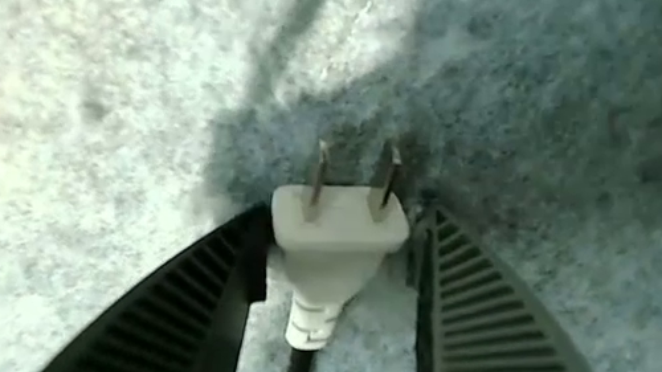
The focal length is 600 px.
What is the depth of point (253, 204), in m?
0.112
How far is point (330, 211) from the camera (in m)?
0.109
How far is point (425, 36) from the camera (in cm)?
9.8
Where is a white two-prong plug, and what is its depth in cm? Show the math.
Pixel: (334, 232)
Edges: (284, 250), (408, 236)
Span in pixels = √((408 - 284)² + (250 - 236)²) = 125 px
Actual span ≈ 2.3 cm
Depth = focal length · actual span / span in pixels = 600 · 2.3 / 125 = 11.0 cm
